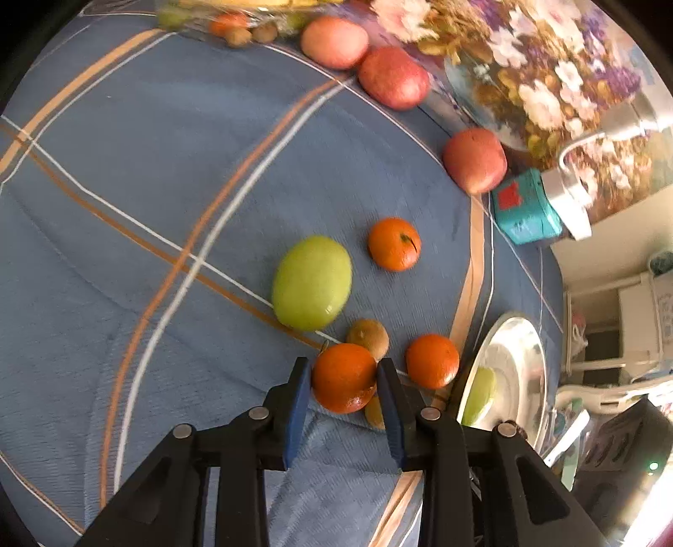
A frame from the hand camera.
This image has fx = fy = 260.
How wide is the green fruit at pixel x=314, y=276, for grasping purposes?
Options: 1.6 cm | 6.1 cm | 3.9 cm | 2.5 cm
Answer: 3.9 cm
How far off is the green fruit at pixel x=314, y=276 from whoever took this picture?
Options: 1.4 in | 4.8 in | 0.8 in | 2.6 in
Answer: 4.8 in
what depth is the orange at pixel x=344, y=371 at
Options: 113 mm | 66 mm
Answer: 113 mm
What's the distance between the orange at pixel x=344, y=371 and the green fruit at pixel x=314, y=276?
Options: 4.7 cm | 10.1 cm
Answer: 4.7 cm
